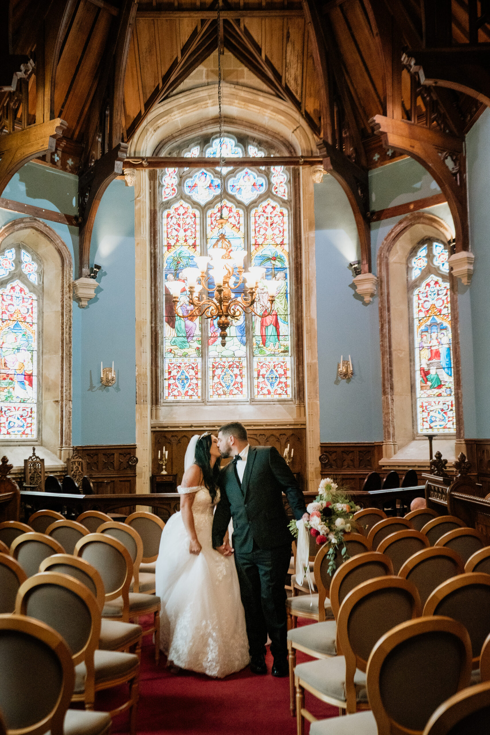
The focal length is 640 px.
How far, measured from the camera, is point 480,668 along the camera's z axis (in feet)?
6.48

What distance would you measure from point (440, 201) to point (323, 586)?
313 inches

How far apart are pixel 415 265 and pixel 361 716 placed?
940 centimetres

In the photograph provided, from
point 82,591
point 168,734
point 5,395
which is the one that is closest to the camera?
point 82,591

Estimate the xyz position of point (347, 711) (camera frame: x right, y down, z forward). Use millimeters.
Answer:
(393, 1318, 2438)

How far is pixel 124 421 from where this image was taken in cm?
1073

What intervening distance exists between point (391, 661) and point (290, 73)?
11157 millimetres

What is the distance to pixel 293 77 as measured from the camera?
11.2 m

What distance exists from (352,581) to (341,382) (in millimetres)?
8029

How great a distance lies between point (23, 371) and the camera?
10.6 m

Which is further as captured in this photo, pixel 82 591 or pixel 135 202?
pixel 135 202

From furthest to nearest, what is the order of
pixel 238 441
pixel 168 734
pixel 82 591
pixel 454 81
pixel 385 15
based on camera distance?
pixel 385 15, pixel 454 81, pixel 238 441, pixel 168 734, pixel 82 591

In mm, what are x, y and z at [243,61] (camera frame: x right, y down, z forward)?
(-31, -5462, 11344)

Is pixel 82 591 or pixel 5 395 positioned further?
pixel 5 395

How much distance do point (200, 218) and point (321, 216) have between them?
7.79 ft

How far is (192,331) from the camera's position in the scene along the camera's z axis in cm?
1170

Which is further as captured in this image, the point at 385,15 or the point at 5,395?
the point at 5,395

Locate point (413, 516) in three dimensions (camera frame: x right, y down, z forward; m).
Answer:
(1.35, 1.20, 5.12)

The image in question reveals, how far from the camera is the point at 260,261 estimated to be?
11.9m

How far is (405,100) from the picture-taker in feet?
33.6

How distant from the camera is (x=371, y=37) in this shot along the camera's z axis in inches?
387

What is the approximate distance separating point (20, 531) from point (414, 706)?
319 cm

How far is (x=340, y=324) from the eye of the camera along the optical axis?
1090 centimetres
